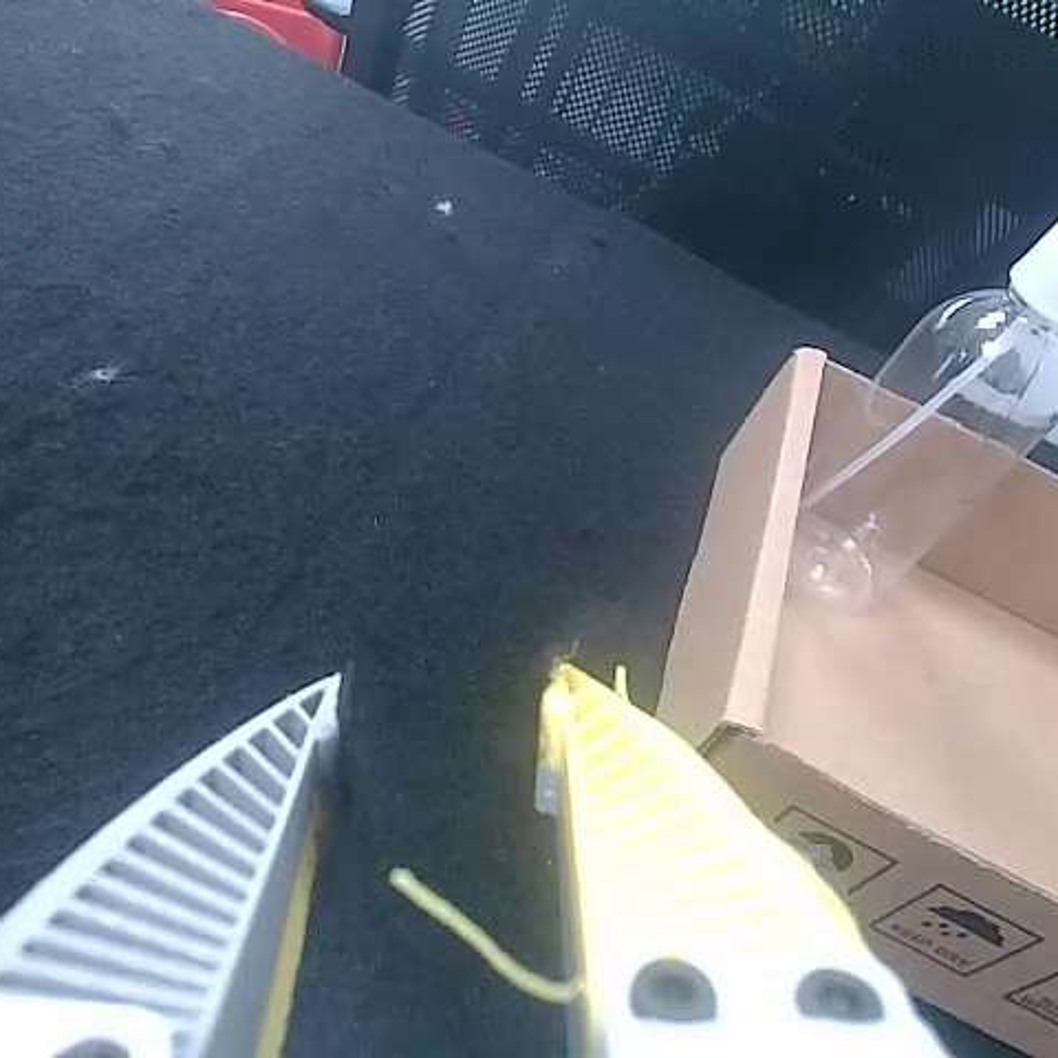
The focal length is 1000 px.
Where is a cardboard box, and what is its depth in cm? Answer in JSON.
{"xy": [968, 743], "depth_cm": 26.7}
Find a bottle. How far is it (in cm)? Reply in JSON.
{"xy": [981, 375], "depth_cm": 23.7}
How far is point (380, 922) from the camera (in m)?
0.187
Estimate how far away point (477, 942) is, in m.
0.190
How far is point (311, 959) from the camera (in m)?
0.179
